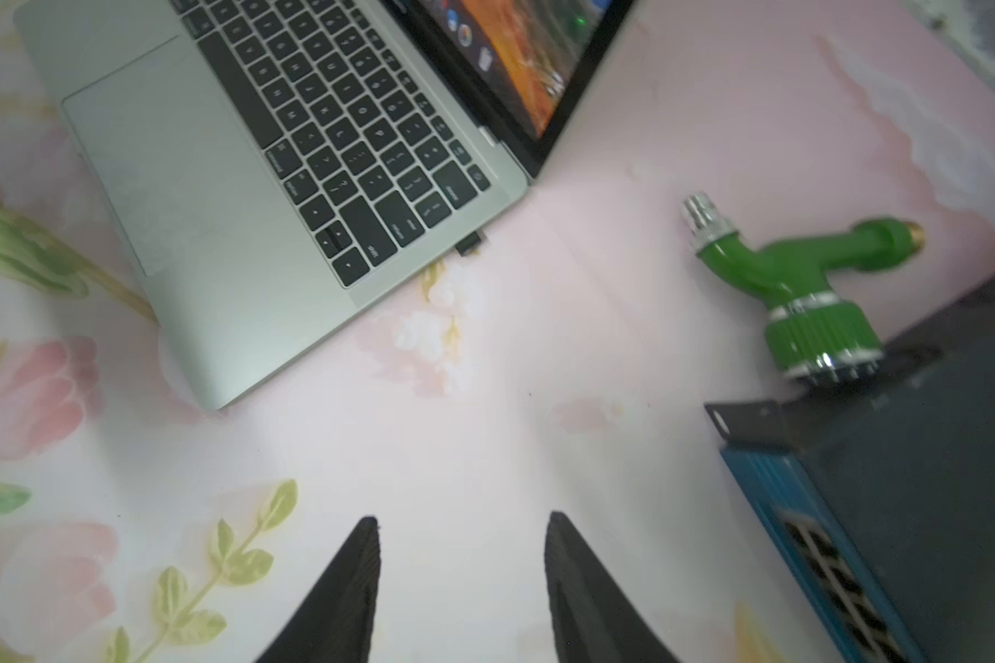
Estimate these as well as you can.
> How far do the fingertips need to slide left or right to match up with the green hose nozzle at pixel (794, 274), in cm? Roughly is fine. Don't use digits.
sixteen centimetres right
> How far off is the wireless mouse receiver at pixel (471, 241) from the hand's fingertips, in cm? Roughly is fine. Don't use digits.
fifteen centimetres
